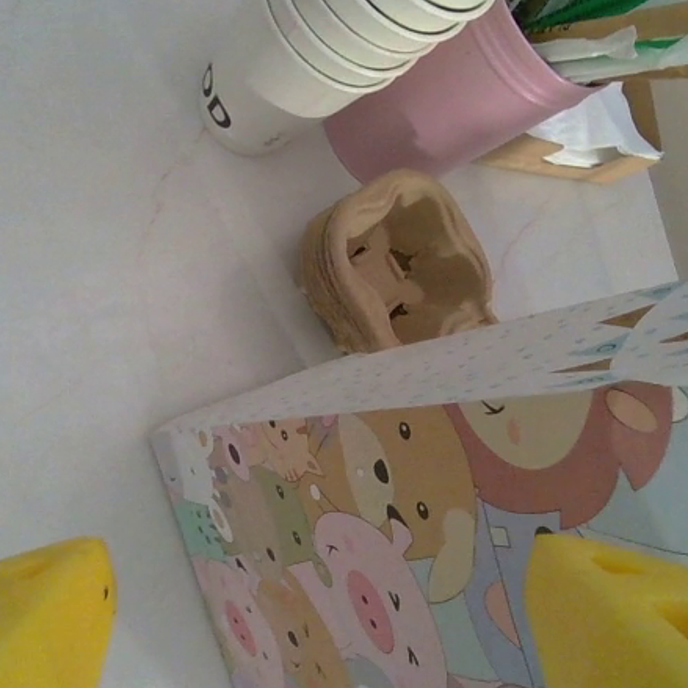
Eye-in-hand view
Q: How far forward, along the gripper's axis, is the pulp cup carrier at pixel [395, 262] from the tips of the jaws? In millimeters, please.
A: 304 mm
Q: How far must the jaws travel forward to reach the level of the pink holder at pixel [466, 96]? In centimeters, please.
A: 29.8 cm
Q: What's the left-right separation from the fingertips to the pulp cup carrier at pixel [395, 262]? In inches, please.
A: Right by 2.0 in
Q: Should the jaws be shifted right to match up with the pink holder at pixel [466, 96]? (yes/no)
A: Yes
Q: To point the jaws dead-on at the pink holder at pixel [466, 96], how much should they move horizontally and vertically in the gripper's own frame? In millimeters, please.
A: Right by 84 mm, up by 45 mm
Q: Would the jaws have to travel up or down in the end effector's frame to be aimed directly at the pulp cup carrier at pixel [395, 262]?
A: Down
